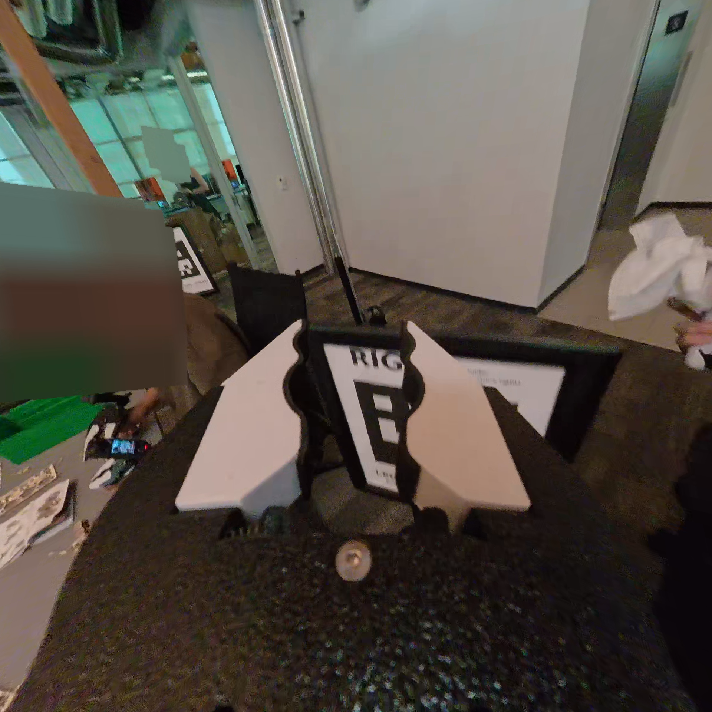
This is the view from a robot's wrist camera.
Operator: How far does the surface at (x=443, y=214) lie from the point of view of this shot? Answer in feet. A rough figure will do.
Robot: About 8 feet.
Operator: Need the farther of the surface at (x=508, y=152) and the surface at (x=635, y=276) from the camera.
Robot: The surface at (x=508, y=152).
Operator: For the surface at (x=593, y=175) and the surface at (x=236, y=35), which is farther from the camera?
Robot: The surface at (x=236, y=35).
